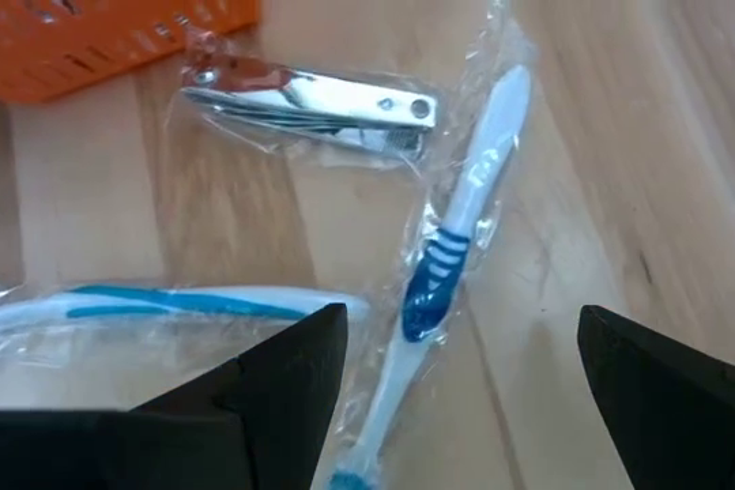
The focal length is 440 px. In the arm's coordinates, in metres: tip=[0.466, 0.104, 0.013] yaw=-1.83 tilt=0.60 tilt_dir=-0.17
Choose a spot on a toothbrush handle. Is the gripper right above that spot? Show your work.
Toothbrush handle: pixel (404, 355)
Where the gripper would land: (462, 325)
Error right in the picture ≈ -0.016 m
Error up in the picture ≈ -0.008 m
Picture right, in the arm's axes = (cos(yaw), sin(yaw)) = (cos(-1.83), sin(-1.83)) = (-0.256, -0.967)
Picture up, in the arm's axes = (-sin(yaw), cos(yaw)) = (0.967, -0.256)
Move = error right × picture right + error up × picture up = -0.016 × (-0.256, -0.967) + (-0.008) × (0.967, -0.256) = (-0.004, 0.018) m
Goal = tip + move = (0.466, 0.104) + (-0.004, 0.018) = (0.462, 0.122) m
Distance to move = √((-0.004)² + 0.018²) = 0.018 m
Lined up (within 0.02 m)? 0.018 < 0.02, so yes
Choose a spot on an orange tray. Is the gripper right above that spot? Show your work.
Orange tray: pixel (63, 42)
Where the gripper would land: (462, 325)
Error right in the picture ≈ -0.114 m
Error up in the picture ≈ 0.078 m
Picture right, in the arm's axes = (cos(yaw), sin(yaw)) = (cos(-1.83), sin(-1.83)) = (-0.256, -0.967)
Picture up, in the arm's axes = (-sin(yaw), cos(yaw)) = (0.967, -0.256)
Move = error right × picture right + error up × picture up = -0.114 × (-0.256, -0.967) + 0.078 × (0.967, -0.256) = (0.105, 0.090) m
Goal = tip + move = (0.466, 0.104) + (0.105, 0.090) = (0.571, 0.194) m
Distance to move = √(0.105² + 0.090²) = 0.138 m
Lined up (within 0.02 m)? 0.138 ≥ 0.02, so no
